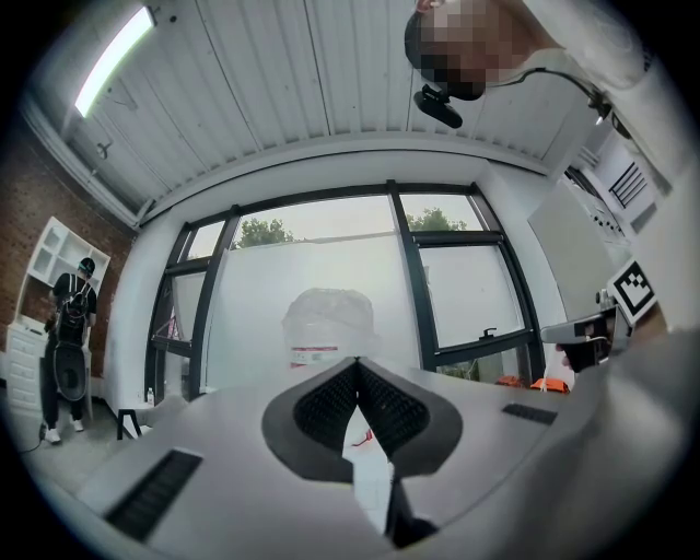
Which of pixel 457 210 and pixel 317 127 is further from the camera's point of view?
pixel 457 210

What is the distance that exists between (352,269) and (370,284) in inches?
6.56

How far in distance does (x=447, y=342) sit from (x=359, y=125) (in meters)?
1.81

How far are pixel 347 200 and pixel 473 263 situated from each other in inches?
46.96

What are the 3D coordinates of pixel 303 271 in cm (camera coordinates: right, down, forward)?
(-36.3, -4.9, 117.2)

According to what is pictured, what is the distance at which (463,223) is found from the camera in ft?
4.19

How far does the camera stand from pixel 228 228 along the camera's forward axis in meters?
1.36

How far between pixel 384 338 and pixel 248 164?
1.82 m

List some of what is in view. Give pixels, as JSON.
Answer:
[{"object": "bottle", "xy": [150, 396]}, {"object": "person", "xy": [50, 383]}]

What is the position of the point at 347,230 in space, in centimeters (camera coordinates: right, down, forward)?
(-4.7, -39.1, 129.8)

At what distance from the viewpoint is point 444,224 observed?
127.9cm

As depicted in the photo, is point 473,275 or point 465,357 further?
point 473,275

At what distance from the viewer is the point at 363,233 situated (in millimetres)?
1266

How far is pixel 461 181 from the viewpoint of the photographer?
1343 mm

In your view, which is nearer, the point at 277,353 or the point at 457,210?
the point at 277,353

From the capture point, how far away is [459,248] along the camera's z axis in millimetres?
1108

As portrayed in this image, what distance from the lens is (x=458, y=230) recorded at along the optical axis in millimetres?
1251

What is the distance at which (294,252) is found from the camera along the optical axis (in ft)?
4.10
